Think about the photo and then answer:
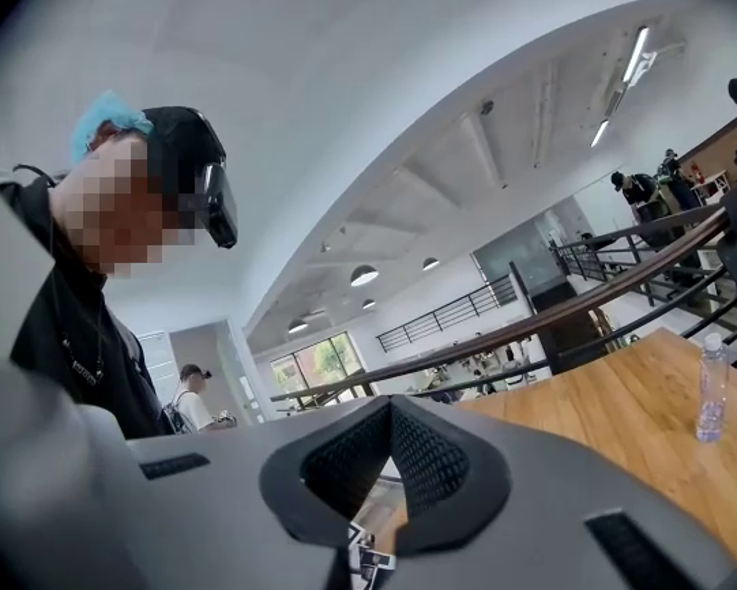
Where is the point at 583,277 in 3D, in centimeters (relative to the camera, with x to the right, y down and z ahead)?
(448.1, -40.5, 298.7)

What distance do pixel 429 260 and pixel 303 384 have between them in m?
5.73

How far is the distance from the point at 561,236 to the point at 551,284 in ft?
4.79

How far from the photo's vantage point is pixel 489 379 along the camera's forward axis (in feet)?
3.00

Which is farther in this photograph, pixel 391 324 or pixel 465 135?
pixel 391 324

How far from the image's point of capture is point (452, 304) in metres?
6.67

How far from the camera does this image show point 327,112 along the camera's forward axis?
50.91 inches

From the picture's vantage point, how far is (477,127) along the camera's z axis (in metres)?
2.59

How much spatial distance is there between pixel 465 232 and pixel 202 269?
6.48m

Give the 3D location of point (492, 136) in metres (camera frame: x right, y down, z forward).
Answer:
(2.210, -2.976, 2.865)

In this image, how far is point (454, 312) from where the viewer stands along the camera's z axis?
6.66 metres

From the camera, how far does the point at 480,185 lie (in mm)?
4583

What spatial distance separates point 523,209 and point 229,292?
7117 mm

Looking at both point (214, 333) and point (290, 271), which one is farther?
point (214, 333)

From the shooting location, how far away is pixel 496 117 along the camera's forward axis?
241.4 cm

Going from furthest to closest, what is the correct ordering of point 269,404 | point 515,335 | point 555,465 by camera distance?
1. point 269,404
2. point 515,335
3. point 555,465

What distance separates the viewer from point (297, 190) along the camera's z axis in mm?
1603

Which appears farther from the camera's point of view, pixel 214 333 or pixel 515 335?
pixel 214 333

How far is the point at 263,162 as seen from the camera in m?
1.93

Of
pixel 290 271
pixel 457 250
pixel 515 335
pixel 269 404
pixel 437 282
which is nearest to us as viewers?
pixel 515 335

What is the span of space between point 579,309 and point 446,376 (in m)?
8.51

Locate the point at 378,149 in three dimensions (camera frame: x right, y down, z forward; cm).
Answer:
(3.7, -82.4, 103.0)

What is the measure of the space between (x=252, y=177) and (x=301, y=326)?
12.837 ft
